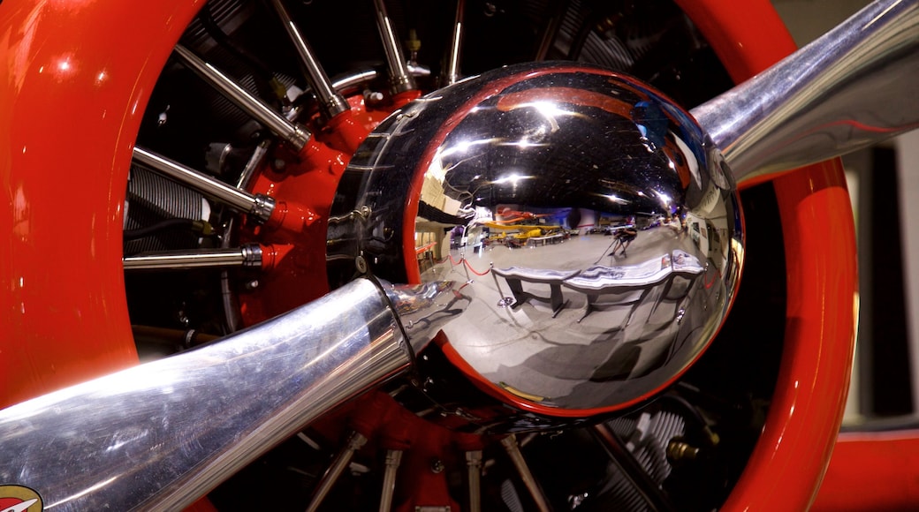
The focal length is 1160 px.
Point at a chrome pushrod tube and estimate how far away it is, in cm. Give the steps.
Position in the image: (207, 185)
Endpoints: (133, 154), (271, 211)
Apparent size = √((271 − 133)² + (211 − 154)²) = 149 px
Actual size ≈ 19.0 cm
Depth = focal length × actual size ÷ apparent size = 1160 × 19.0 ÷ 149 = 147.9 cm
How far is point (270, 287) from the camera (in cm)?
159.4
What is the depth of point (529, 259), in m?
1.227
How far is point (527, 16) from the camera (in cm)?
187.8
